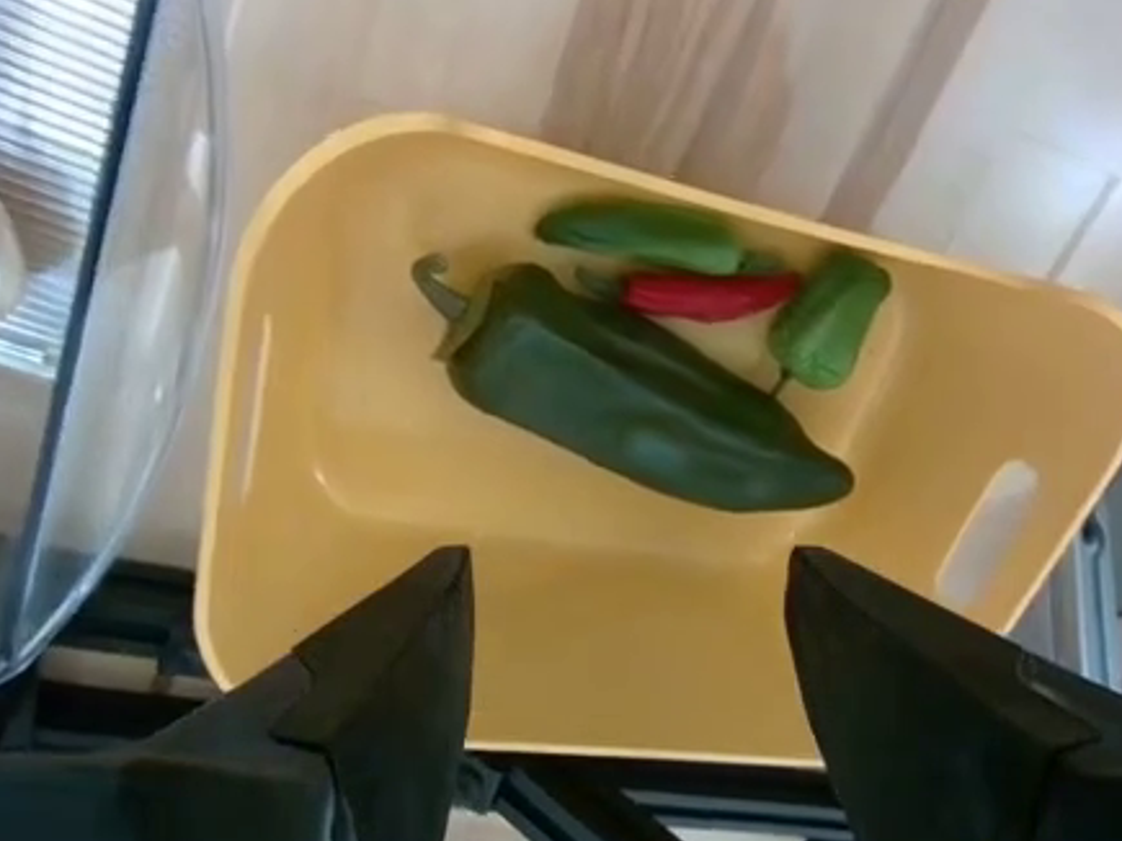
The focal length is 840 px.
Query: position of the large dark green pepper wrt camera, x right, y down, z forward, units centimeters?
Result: (2.3, -0.8, 22.3)
